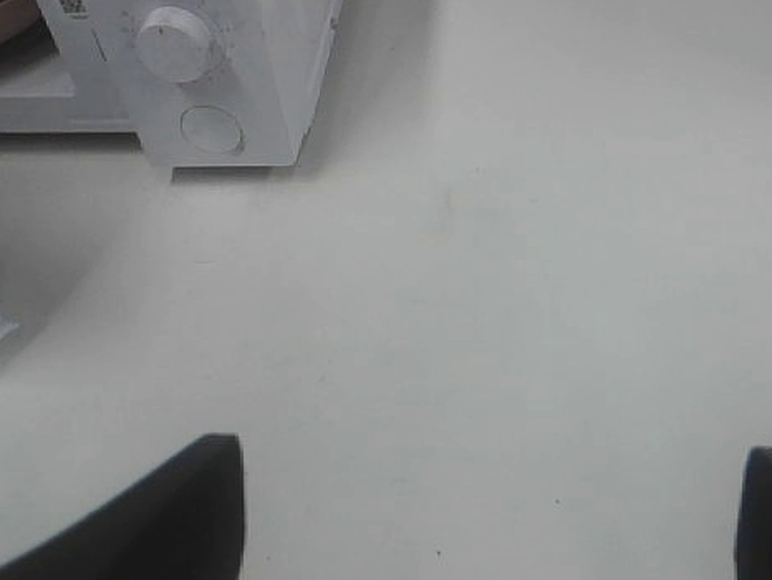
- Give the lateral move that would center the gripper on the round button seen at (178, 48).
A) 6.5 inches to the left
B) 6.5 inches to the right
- A
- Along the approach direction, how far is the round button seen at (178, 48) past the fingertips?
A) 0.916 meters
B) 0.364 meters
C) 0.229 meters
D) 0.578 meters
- B
